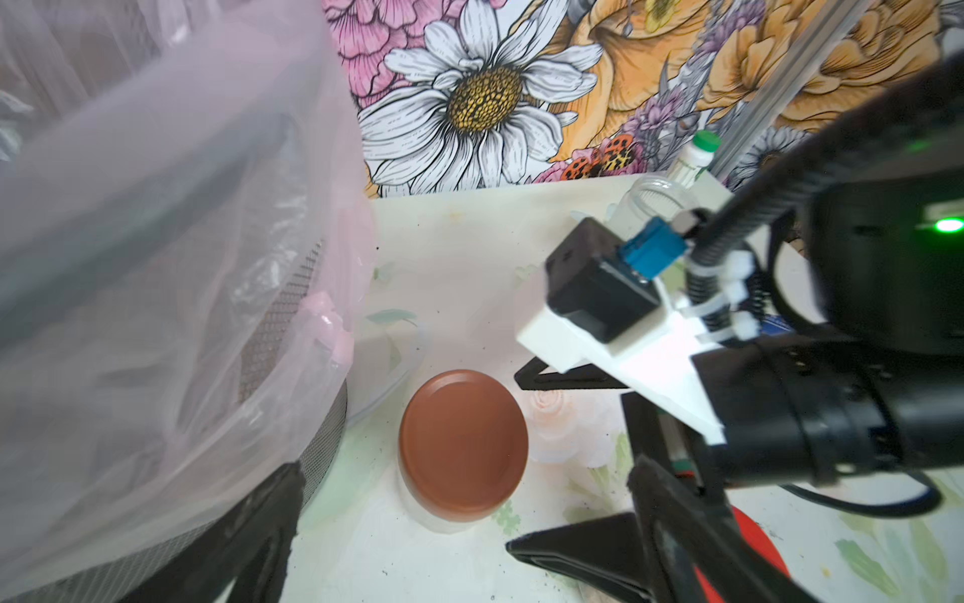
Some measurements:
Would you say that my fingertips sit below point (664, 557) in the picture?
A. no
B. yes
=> A. no
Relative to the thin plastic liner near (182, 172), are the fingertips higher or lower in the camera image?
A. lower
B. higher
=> A. lower
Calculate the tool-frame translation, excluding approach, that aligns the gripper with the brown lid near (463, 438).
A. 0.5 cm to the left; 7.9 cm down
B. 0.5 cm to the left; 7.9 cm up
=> A. 0.5 cm to the left; 7.9 cm down
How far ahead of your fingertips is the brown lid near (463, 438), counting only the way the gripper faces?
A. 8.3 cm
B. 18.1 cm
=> A. 8.3 cm
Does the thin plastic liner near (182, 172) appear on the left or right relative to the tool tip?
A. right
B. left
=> B. left
